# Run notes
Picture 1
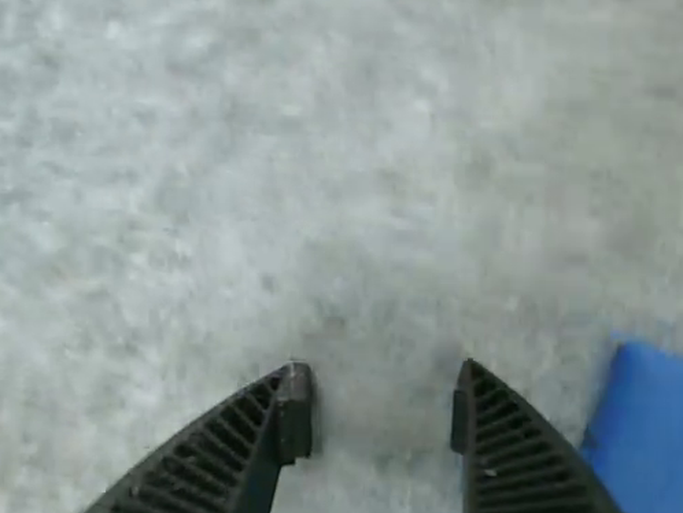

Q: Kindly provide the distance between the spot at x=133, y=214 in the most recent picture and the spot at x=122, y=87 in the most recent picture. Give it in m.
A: approx. 0.023 m
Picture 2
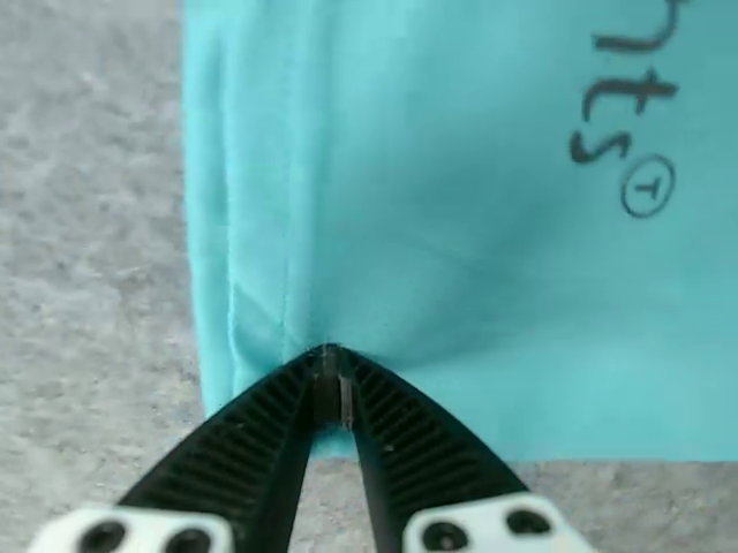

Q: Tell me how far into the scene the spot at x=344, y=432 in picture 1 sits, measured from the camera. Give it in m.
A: approx. 0.122 m
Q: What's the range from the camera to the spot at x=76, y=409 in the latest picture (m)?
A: approx. 0.140 m
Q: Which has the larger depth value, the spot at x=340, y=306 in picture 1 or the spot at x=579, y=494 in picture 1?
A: the spot at x=340, y=306 in picture 1
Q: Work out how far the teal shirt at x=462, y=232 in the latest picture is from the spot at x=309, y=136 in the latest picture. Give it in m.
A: approx. 0.038 m
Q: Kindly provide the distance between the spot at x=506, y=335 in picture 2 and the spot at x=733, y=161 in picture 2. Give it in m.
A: approx. 0.058 m
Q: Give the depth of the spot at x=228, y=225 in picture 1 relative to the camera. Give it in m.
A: approx. 0.115 m
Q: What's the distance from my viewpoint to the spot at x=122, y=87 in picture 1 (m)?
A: approx. 0.111 m
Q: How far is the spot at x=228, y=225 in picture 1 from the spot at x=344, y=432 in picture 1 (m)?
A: approx. 0.046 m
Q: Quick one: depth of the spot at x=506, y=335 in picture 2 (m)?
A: approx. 0.125 m
